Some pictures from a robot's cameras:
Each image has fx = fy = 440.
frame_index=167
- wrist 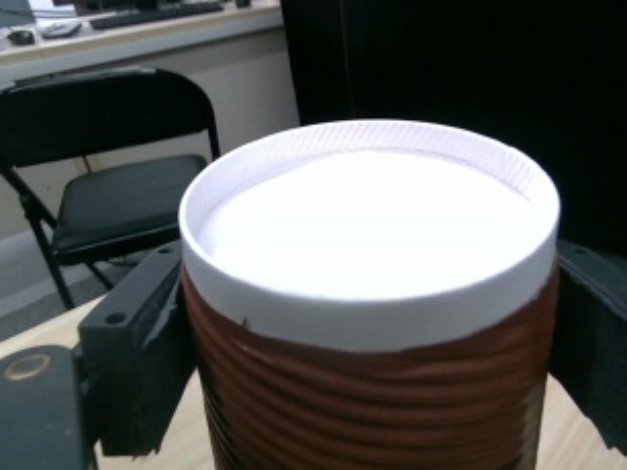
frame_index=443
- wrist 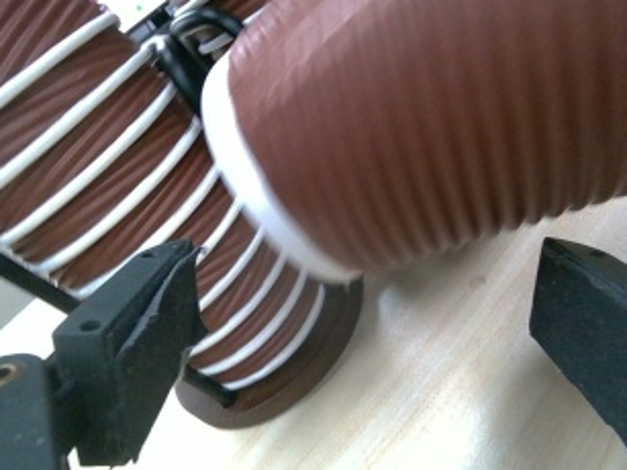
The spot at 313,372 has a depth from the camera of 18.0 cm.
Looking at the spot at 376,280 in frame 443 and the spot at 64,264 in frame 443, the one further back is the spot at 376,280 in frame 443.
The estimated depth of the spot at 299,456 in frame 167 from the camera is 6.8 cm.
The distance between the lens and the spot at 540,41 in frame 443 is 6.3 cm.
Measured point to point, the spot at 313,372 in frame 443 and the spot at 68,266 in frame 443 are 9.8 cm apart.
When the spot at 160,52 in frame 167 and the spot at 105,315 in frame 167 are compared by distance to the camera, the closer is the spot at 105,315 in frame 167.
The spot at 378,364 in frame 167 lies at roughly 5.9 cm from the camera.
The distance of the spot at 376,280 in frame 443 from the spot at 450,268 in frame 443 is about 3.5 cm.
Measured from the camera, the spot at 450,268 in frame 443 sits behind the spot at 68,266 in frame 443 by 4.2 cm.
